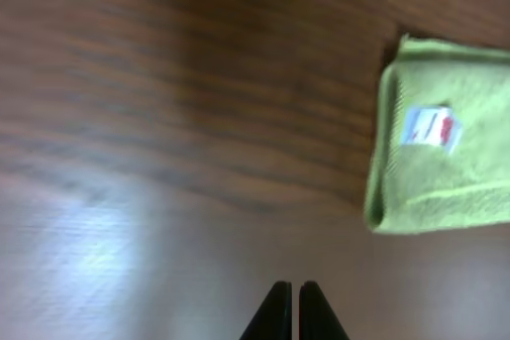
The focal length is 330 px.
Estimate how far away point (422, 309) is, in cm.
25.6
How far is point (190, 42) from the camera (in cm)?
14.9
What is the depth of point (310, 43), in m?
0.17
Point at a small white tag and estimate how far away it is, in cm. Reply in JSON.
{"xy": [430, 125], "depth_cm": 19.1}
